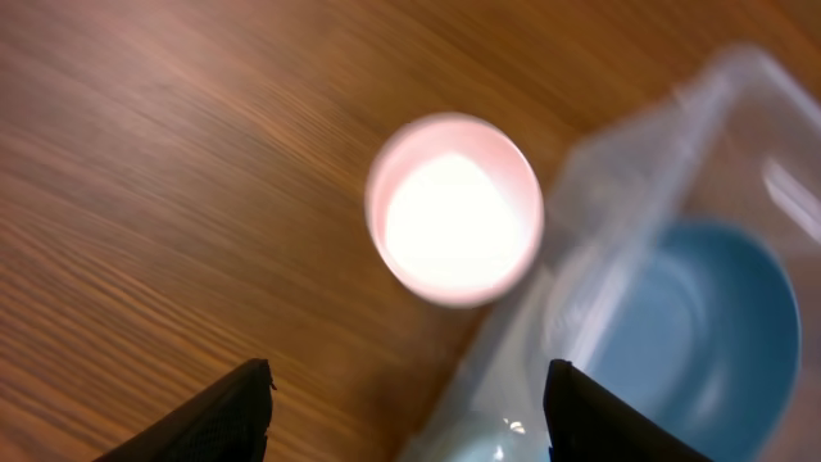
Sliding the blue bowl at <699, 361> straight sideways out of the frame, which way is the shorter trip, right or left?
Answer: right
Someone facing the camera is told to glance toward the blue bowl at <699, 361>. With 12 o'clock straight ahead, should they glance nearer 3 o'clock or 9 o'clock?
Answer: 9 o'clock
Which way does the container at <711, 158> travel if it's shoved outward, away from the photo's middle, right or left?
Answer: right
